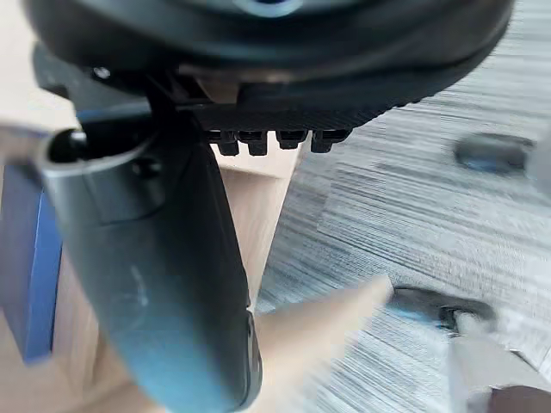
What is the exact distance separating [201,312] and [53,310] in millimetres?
560

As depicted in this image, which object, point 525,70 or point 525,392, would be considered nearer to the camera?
point 525,392

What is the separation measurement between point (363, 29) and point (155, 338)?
0.264 ft

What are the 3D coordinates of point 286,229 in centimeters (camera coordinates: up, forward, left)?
(-5.6, 71.3, -1.6)

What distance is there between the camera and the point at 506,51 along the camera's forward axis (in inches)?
17.95

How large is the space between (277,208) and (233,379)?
63.1 centimetres

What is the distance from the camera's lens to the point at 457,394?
0.312 metres

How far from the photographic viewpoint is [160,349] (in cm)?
6.7

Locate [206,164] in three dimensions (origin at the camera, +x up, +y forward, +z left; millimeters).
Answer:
(11, 63, 18)

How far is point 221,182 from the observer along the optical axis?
0.236 feet

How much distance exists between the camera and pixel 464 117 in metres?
0.494

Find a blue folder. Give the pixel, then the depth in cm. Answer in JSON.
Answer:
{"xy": [27, 274], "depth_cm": 41.4}

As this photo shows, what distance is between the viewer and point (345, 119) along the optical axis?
0.249ft

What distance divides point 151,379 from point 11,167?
0.599 metres

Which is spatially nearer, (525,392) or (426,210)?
(525,392)

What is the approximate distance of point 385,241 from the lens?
1.882 feet

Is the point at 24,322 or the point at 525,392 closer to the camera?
the point at 525,392

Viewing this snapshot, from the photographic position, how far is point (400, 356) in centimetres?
55.4
